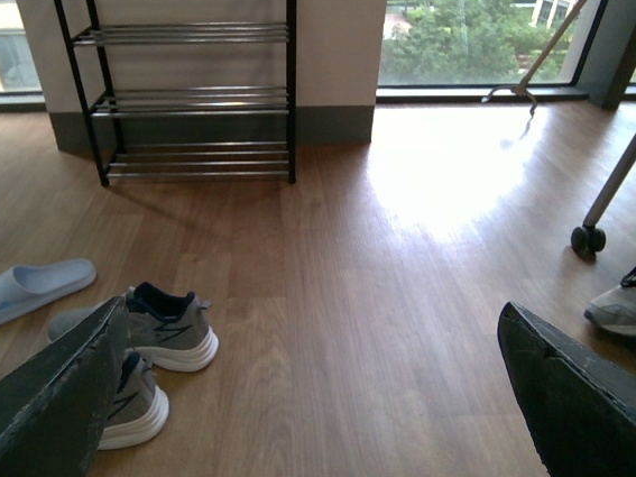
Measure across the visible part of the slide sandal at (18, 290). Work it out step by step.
True size ~ 9.1 cm
Edge pixels: (9, 269), (28, 312)
Apparent size = sqrt((28 - 9)**2 + (312 - 269)**2) = 47 px
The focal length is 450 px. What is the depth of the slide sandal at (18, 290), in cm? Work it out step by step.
Depth = focal length * true size / apparent size = 450 * 9.1 / 47 = 87.1 cm
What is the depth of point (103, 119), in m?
1.310
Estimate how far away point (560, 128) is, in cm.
150.2
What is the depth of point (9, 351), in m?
0.741
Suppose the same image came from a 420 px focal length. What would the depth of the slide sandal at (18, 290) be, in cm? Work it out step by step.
Depth = focal length * true size / apparent size = 420 * 9.1 / 47 = 81.3 cm
